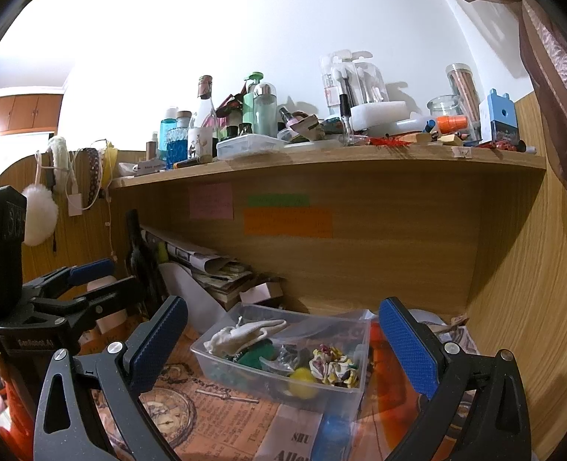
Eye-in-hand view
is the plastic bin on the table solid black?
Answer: No, it's clear plastic.
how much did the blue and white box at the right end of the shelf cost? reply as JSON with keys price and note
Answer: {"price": null, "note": "can't tell the price from the photo"}
Which is the far one, the point at pixel <248, 333> or the yellow ball at pixel <302, 378>?
Answer: point at pixel <248, 333>
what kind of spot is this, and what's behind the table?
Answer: It's a cluttered indoor tabletop with a wooden panel and a loaded shelf behind it.
